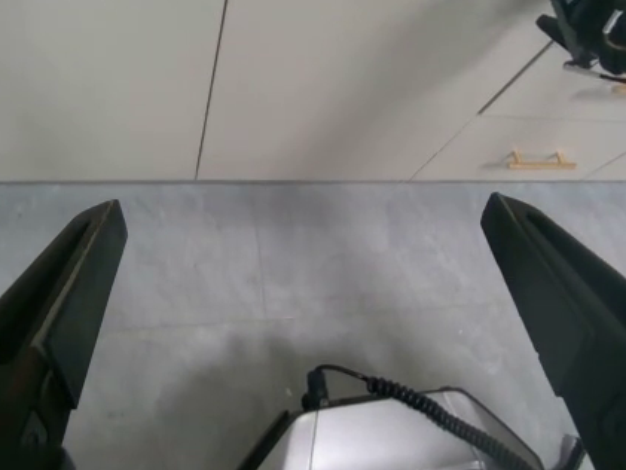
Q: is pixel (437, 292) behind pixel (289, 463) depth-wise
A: yes
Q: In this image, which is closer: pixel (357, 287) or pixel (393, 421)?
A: pixel (393, 421)
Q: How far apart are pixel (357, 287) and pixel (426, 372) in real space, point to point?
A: 0.196 m
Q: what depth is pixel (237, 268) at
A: 0.866 m
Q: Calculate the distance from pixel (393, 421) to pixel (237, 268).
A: 0.400 m
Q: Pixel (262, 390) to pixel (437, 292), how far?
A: 0.403 m
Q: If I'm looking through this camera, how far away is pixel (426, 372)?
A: 0.897 m
